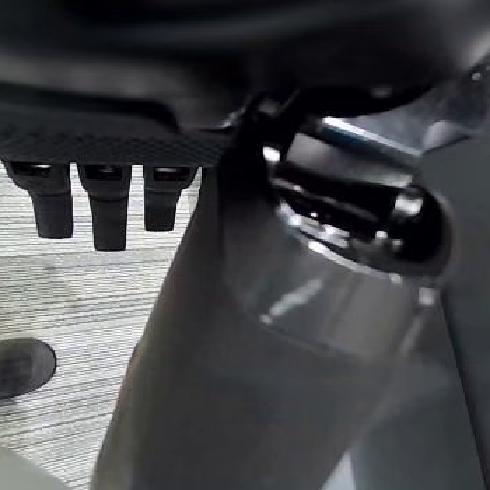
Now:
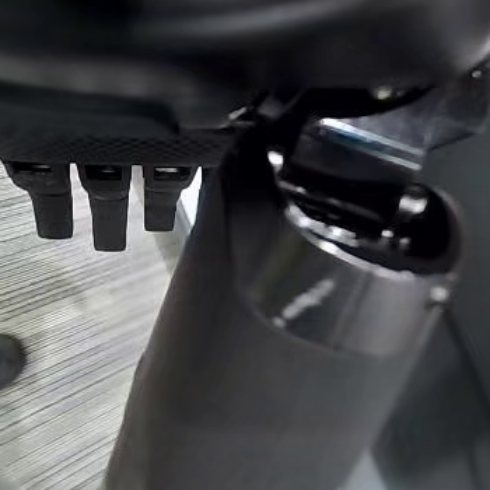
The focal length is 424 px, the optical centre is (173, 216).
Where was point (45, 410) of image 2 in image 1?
[56, 427]
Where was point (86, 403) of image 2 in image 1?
[94, 431]
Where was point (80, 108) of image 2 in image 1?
on the gripper
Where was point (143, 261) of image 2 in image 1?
hidden
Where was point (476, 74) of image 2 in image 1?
on the gripper
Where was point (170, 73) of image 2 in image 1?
on the gripper
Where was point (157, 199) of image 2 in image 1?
on the gripper
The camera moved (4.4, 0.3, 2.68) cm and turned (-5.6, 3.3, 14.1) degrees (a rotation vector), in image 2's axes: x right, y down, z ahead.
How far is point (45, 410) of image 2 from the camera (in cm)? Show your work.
Same point in image 1: (56, 427)
Lens distortion: small
Corrected for the turn = (56, 427) rotated by (5.6, -3.3, -14.1) degrees = (84, 404)
Disparity in x = 84 - 45 = 39 px
Pixels from centre = 84 - 173 = -89 px
Depth = (focal length · move right - pixels from centre · move ahead) / disparity = (424 · 4.4 - (-89) · 2.68) / 39 = (1865.6 - (-238.52)) / 39 = 2104.12 / 39 = 54.0 cm
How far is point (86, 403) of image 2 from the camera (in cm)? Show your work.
Same point in image 1: (94, 431)
Lens distortion: small
Corrected for the turn = (94, 431) rotated by (5.6, -3.3, -14.1) degrees = (121, 398)
Disparity in x = 121 - 86 = 35 px
Pixels from centre = 121 - 173 = -52 px
Depth = (focal length · move right - pixels from centre · move ahead) / disparity = (424 · 4.4 - (-52) · 2.68) / 35 = (1865.6 - (-139.36)) / 35 = 2004.96 / 35 = 57.3 cm
